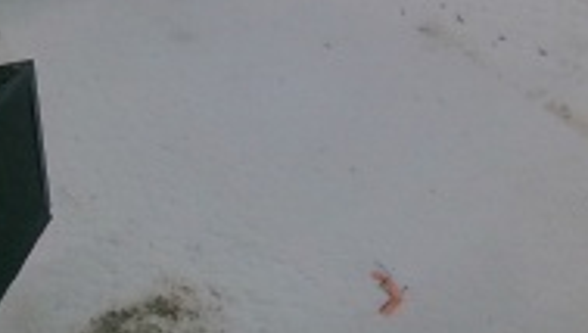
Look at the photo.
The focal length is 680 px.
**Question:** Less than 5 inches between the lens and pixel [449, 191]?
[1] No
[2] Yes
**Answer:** 1

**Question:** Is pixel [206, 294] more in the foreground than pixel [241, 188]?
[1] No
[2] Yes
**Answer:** 2

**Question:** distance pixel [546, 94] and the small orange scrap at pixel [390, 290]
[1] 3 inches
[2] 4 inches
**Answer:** 2

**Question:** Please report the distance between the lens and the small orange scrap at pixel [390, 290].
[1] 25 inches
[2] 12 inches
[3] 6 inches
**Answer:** 3

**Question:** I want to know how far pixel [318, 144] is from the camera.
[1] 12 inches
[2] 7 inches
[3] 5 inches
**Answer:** 2

